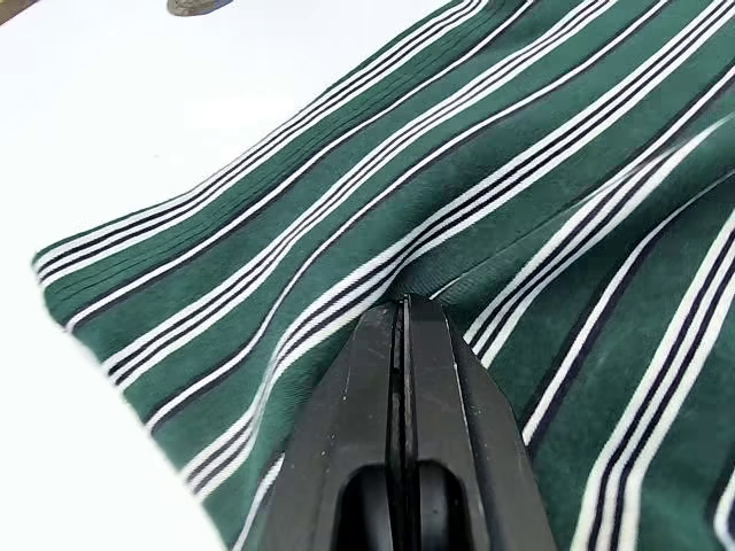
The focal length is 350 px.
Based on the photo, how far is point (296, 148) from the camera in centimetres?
12.9

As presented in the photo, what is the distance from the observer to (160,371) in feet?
0.33

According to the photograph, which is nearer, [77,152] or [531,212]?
[531,212]

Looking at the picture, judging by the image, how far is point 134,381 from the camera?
99mm

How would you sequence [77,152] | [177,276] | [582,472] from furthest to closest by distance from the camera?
[77,152] → [177,276] → [582,472]

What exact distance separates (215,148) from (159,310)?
0.07 m

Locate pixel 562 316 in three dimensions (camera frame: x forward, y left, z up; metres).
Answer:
(0.088, -0.046, -0.005)

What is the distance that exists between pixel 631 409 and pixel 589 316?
2.2 centimetres

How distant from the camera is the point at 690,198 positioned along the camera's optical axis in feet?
0.30

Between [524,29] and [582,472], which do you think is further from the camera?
[524,29]

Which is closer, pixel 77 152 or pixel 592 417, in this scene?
pixel 592 417

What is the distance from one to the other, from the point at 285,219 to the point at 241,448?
0.07m

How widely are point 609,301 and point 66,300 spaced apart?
154 millimetres

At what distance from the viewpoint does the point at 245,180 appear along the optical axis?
128 mm

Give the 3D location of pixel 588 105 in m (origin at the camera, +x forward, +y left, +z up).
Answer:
(0.106, -0.064, 0.058)

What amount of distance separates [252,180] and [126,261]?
49 mm

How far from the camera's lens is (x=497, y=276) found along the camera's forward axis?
0.09 metres

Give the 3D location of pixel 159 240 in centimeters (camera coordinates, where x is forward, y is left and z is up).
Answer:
(11.5, 7.3, 1.8)

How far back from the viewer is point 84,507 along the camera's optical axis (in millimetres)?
96

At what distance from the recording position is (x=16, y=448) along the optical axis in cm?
10.3

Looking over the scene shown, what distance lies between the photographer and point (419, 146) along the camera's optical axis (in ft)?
0.35

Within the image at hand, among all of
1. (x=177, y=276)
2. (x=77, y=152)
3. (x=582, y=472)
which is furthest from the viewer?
(x=77, y=152)

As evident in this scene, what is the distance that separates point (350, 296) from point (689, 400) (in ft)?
0.26
